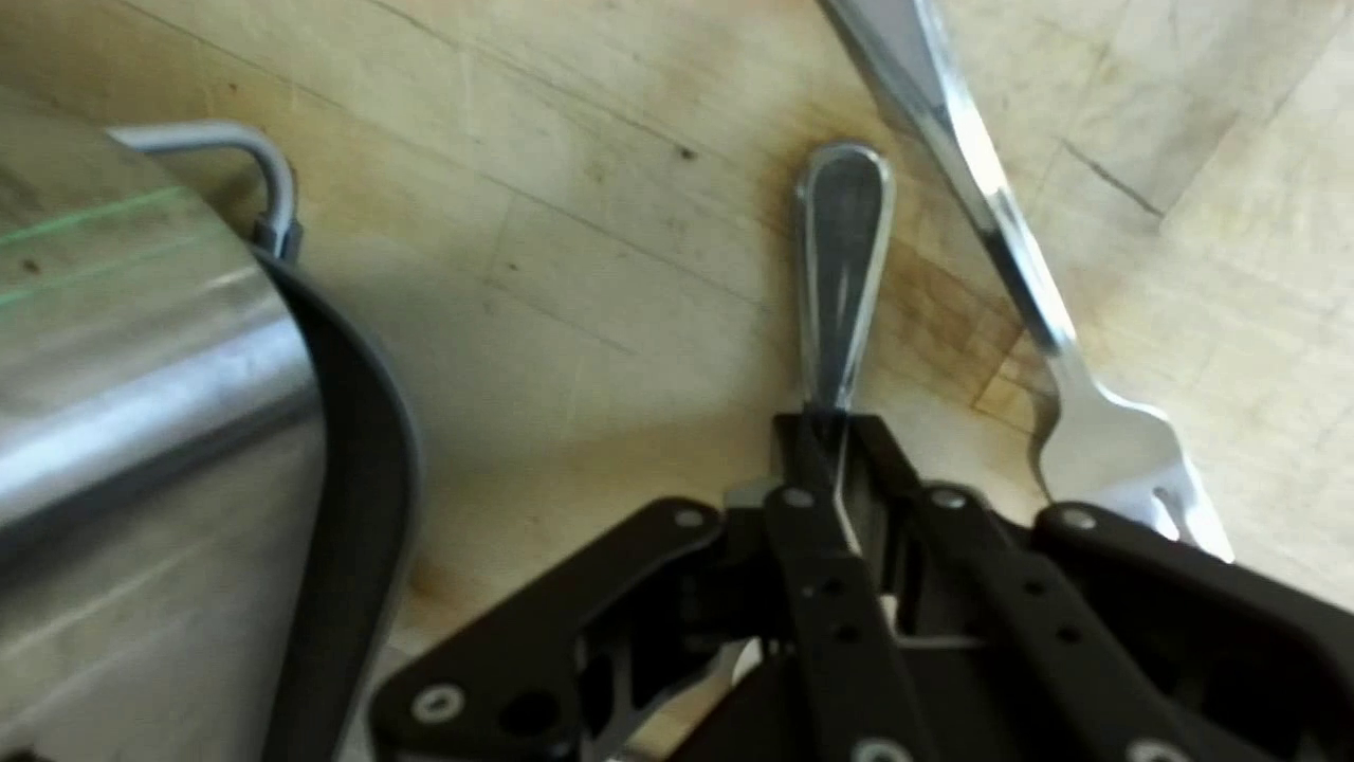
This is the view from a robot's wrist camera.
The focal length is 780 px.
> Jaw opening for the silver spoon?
0.6 in
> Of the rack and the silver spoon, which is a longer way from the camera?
the silver spoon
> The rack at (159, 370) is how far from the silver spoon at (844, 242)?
4.6 in
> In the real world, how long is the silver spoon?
2.1 in
